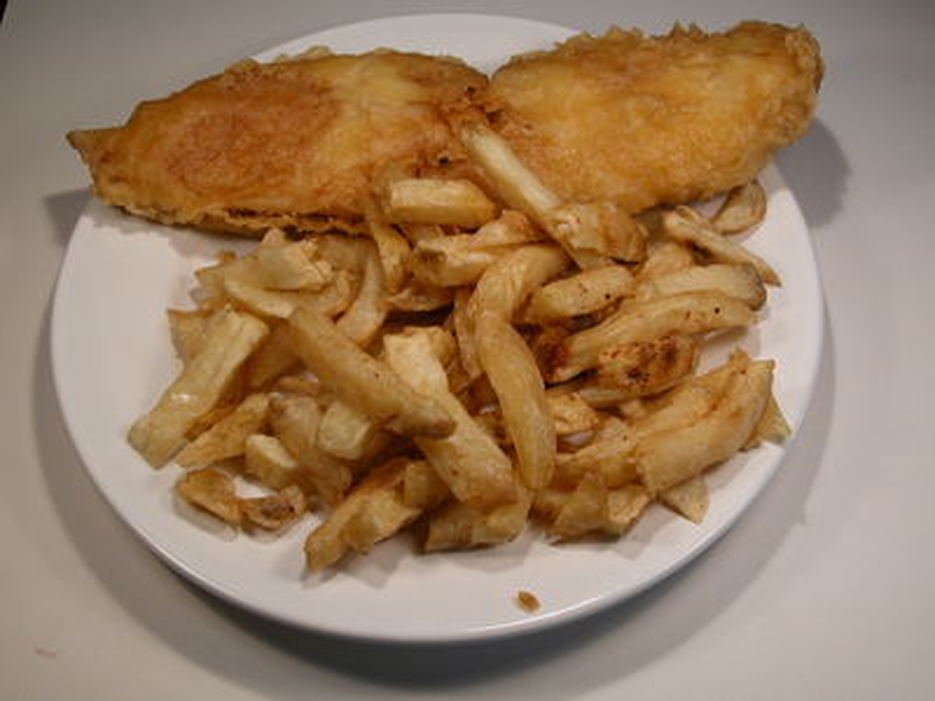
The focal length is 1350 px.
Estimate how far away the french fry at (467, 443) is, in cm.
43.5
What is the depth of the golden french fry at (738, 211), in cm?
49.7
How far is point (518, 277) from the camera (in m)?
0.455
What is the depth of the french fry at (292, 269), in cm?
47.3
